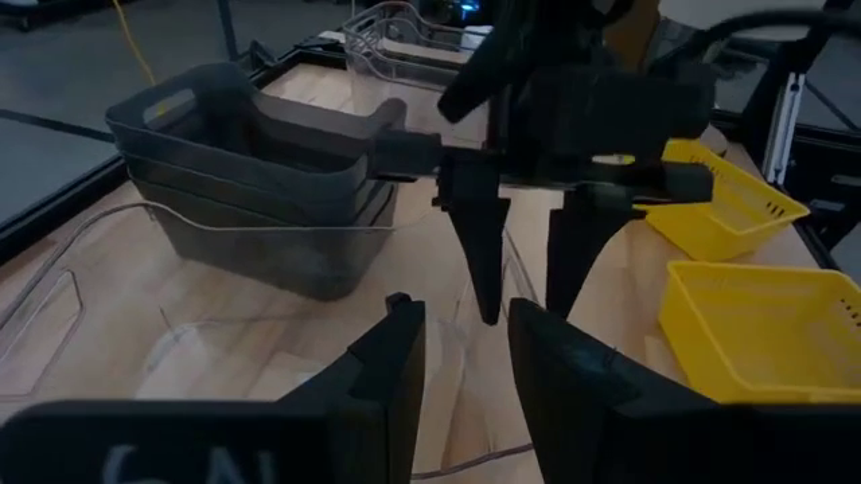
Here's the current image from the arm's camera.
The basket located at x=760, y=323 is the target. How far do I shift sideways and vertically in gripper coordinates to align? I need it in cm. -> 27.4cm to the right, 13.6cm down
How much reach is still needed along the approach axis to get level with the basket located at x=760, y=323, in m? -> 0.235m
